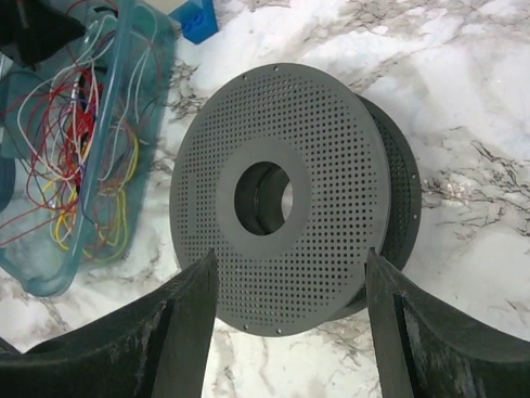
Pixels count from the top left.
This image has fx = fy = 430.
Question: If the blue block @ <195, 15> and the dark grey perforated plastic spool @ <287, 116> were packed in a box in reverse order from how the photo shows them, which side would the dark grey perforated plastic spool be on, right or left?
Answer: Left.

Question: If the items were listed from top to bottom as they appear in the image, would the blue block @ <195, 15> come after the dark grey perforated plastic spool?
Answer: No.

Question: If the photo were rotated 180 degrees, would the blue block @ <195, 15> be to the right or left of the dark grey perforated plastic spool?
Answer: Right.

